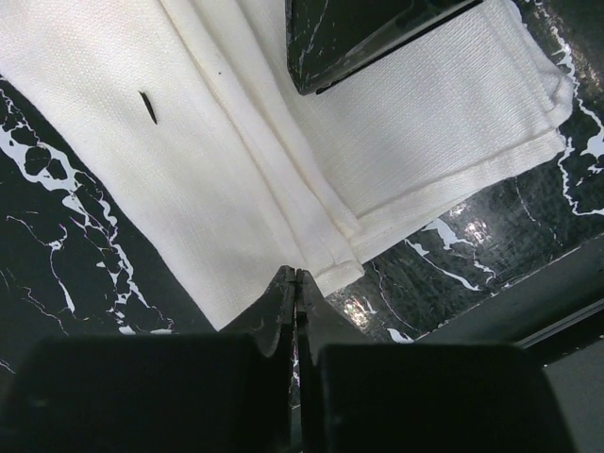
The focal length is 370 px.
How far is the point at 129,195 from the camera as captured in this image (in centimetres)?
15.9

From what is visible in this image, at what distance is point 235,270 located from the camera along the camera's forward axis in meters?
0.165

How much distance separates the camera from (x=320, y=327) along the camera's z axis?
0.281 feet

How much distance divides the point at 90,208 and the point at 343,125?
0.128 m

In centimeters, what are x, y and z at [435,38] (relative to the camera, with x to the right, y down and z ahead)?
(4.6, -6.6, 12.6)

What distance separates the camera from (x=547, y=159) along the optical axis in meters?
0.132

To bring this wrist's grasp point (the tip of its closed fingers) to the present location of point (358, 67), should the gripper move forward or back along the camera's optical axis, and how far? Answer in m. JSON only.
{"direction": "back", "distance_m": 0.041}

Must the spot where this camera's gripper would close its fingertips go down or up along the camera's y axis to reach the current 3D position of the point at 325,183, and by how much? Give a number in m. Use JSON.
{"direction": "up", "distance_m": 0.038}

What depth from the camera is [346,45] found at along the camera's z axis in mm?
100

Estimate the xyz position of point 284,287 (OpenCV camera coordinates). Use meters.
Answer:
(-0.006, 0.018, 0.118)

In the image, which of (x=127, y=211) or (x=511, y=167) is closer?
(x=511, y=167)

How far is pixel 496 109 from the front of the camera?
13.0 centimetres

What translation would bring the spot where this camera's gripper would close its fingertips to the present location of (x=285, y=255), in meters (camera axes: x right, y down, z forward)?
(-0.006, -0.008, 0.014)

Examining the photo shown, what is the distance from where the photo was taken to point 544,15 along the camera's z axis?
0.424 ft

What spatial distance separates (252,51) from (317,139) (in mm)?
41

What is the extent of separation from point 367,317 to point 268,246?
60mm

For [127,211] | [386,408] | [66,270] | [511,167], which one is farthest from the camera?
[66,270]

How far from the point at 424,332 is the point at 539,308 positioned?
0.171ft

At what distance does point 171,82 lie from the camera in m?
0.143

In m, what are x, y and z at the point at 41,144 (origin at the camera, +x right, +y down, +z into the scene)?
(-0.123, -0.040, 0.171)

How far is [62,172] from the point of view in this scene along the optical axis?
17.4cm

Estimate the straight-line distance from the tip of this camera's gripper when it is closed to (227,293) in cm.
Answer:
3.7

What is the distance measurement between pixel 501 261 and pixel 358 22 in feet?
0.394

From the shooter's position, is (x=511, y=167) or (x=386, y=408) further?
(x=511, y=167)

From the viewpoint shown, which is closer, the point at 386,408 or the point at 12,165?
the point at 386,408

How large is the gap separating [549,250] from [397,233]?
0.065 metres

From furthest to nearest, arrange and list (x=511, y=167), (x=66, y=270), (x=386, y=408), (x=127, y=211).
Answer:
(x=66, y=270)
(x=127, y=211)
(x=511, y=167)
(x=386, y=408)
